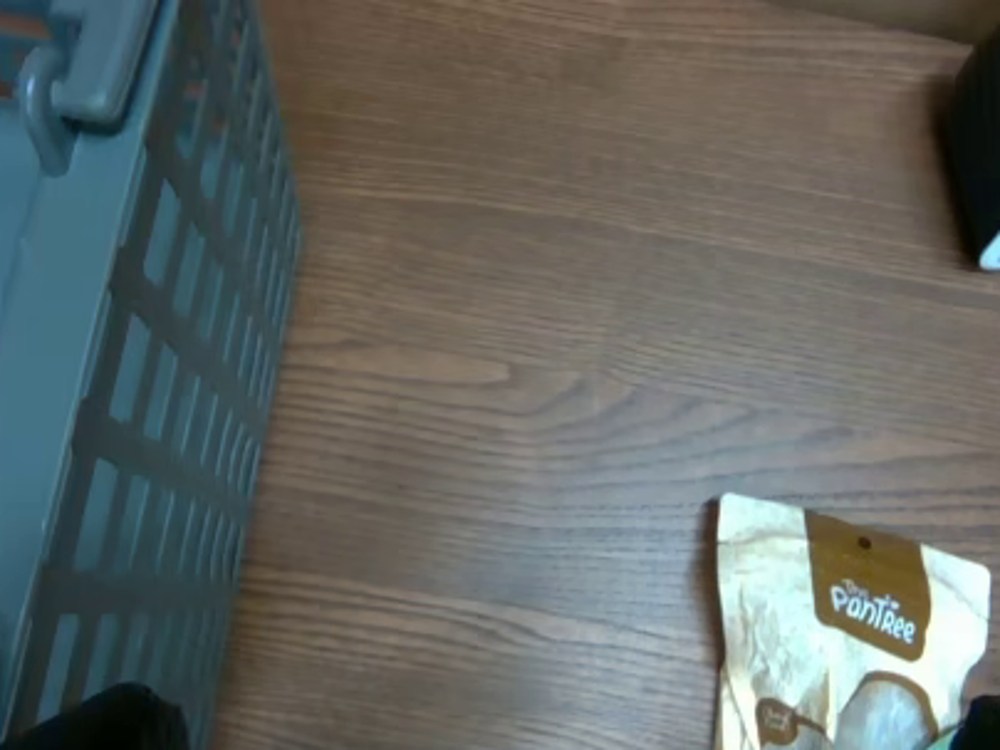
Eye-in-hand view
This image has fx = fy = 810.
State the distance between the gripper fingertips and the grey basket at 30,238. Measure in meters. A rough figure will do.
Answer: 0.13 m
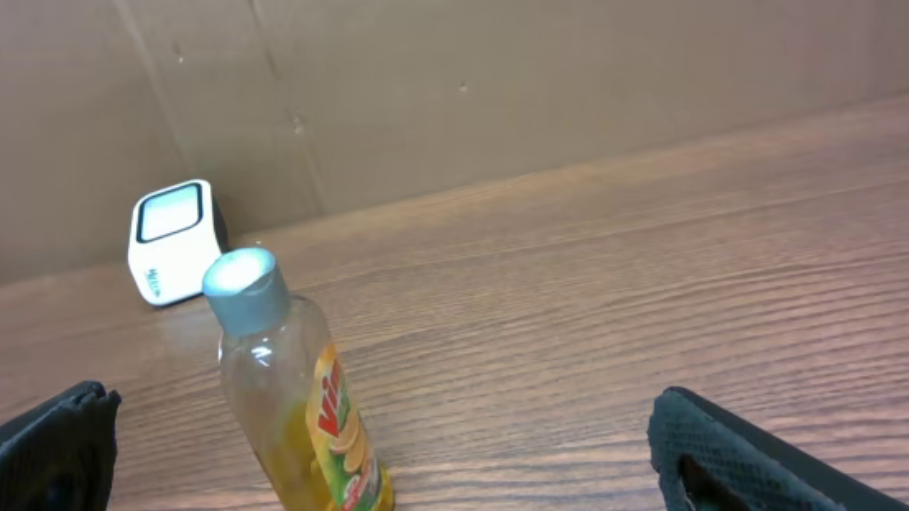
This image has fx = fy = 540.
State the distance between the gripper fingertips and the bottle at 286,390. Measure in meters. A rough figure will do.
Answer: 0.14 m
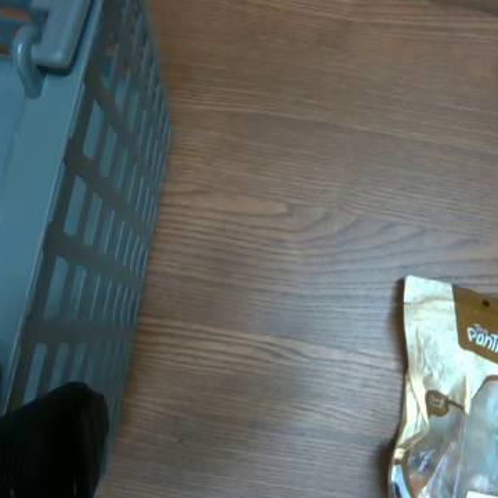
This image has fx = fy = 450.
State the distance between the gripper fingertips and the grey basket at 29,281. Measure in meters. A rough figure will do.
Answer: 0.10 m
